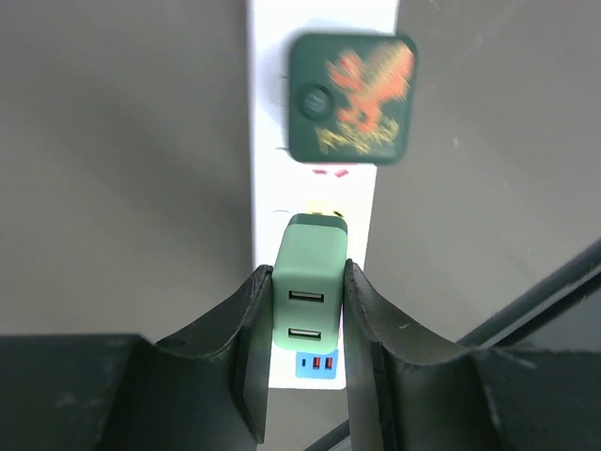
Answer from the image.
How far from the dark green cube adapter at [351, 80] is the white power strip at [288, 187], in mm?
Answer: 95 mm.
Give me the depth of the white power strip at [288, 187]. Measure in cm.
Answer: 24.0 cm.
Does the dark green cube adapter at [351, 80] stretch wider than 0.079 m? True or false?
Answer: False.
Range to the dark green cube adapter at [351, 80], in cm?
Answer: 15.8 cm.
